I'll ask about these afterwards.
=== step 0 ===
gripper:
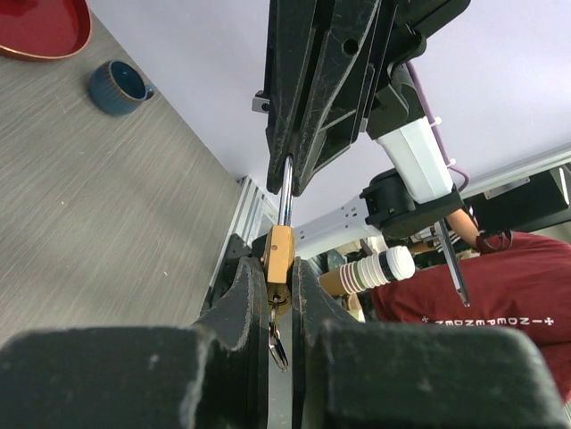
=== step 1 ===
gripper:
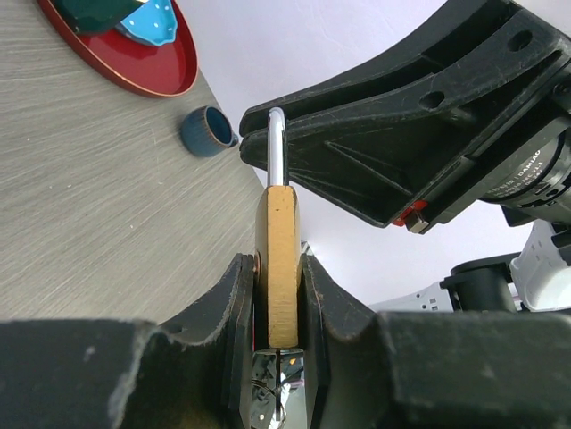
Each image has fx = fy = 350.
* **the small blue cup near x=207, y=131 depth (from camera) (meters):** 0.592
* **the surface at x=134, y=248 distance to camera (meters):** 0.467
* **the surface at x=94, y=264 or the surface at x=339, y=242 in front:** surface at x=94, y=264
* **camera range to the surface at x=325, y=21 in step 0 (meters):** 0.176
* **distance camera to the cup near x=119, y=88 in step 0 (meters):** 0.575
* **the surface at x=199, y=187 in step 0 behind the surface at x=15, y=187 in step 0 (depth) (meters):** 0.323
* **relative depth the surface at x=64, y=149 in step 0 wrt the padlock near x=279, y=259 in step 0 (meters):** 0.380
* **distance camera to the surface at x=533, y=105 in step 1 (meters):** 0.134
